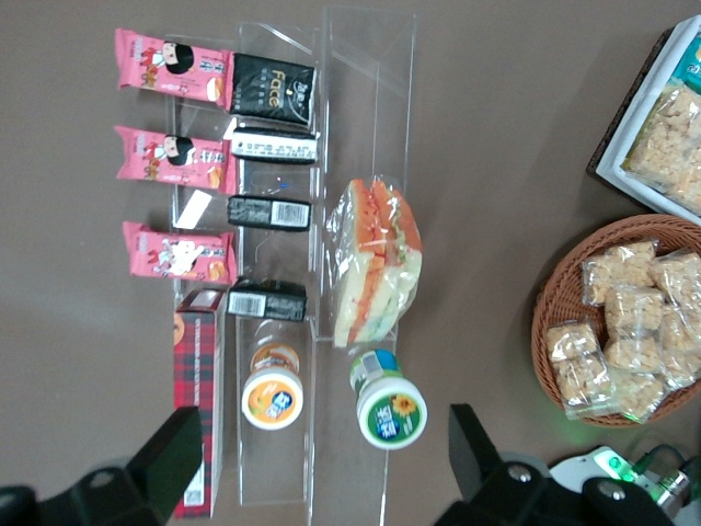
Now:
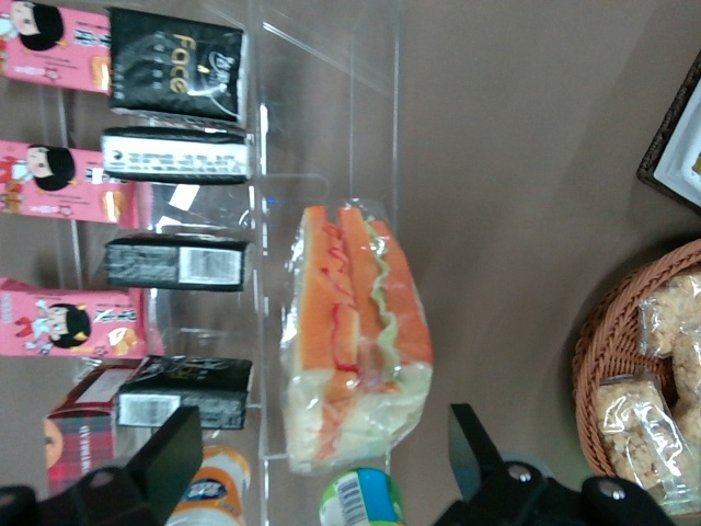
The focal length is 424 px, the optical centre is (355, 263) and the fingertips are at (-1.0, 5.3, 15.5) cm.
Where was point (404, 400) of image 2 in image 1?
[408, 276]
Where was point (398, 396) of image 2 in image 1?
[405, 271]
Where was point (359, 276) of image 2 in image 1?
[384, 217]
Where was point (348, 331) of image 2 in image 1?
[380, 239]
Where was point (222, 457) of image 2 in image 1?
[282, 349]
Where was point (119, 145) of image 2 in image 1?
[241, 138]
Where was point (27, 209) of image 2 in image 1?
[161, 178]
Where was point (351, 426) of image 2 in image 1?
[378, 293]
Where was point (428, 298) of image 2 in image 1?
[425, 259]
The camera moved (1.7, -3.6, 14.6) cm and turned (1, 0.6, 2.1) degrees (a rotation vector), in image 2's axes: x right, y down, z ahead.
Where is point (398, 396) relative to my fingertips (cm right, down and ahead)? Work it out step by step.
Same point in image 1: (405, 271)
Lens distortion: small
With the camera's turn undone = (405, 271) rotated by (-1, -0.6, -2.1) degrees = (401, 277)
Disparity in y = 277 - 396 = -119 px
Pixels from centre = 277 - 263 = 14 px
Depth = (focal length * move down - pixels from centre * move ahead) / disparity = (424 * (-3.6) - 14 * 14.6) / (-119) = (-1526.4 - 204.4) / (-119) = -1730.8 / (-119) = 14.5 cm
Right of the camera = (x - centre x) * depth / focal length = (398 - 355) * 14.5 / 424 = 1.5 cm
Down from the camera = (y - centre y) * depth / focal length = (396 - 263) * 14.5 / 424 = 4.5 cm
From the fingertips = (right, down, depth) - fingertips = (1.5, 4.5, 14.5) - (-1.0, 5.3, 15.5) = (2.5, -0.8, -1.0) cm
Would the fingertips close on that exact spot? maybe
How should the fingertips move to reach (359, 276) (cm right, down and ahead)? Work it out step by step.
Same point in image 1: (384, 217)
Lens distortion: small
With the camera's turn undone = (384, 217) rotated by (-1, -0.6, -2.1) degrees = (378, 224)
Disparity in y = 224 - 276 = -52 px
Pixels from centre = 224 - 263 = -39 px
Depth = (focal length * move down - pixels from centre * move ahead) / disparity = (424 * (-3.6) - (-39) * 14.6) / (-52) = (-1526.4 - (-569.4)) / (-52) = -957 / (-52) = 18.4 cm
Right of the camera = (x - centre x) * depth / focal length = (359 - 355) * 18.4 / 424 = 0.2 cm
Down from the camera = (y - centre y) * depth / focal length = (276 - 263) * 18.4 / 424 = 0.6 cm
From the fingertips = (right, down, depth) - fingertips = (0.2, 0.6, 18.4) - (-1.0, 5.3, 15.5) = (1.2, -4.7, 2.9) cm
Would the fingertips close on that exact spot? no
